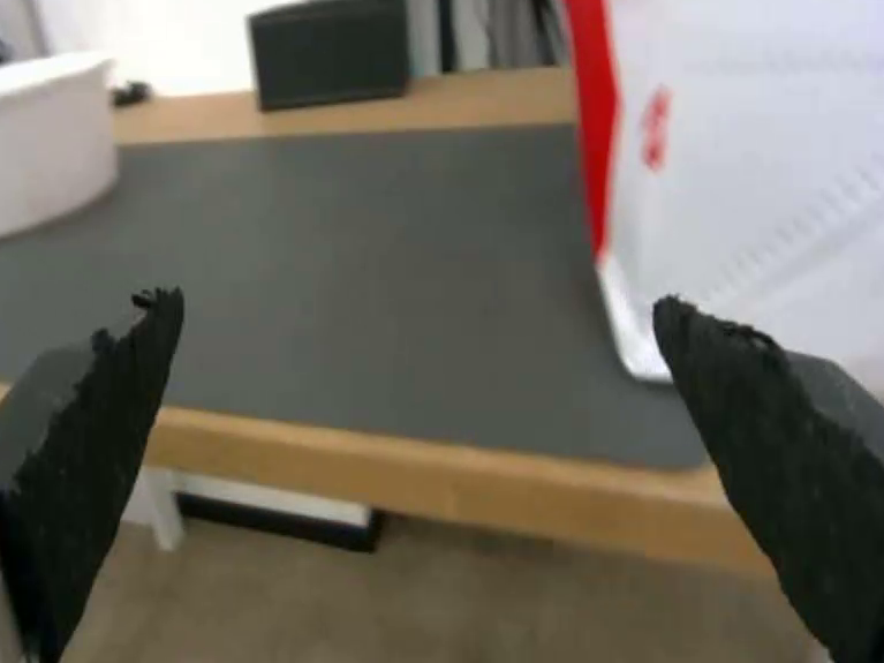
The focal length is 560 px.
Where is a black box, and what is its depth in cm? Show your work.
Pixel: (329, 50)
Edges: (254, 59), (407, 42)
Span in pixels = √((407 - 254)² + (59 - 42)²) = 154 px
Physical span ≈ 20.4 cm
Depth = focal length × physical span / span in pixels = 560 × 20.4 / 154 = 74.2 cm
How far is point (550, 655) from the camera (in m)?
1.109
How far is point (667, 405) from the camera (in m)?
0.225
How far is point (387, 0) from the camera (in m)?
0.704
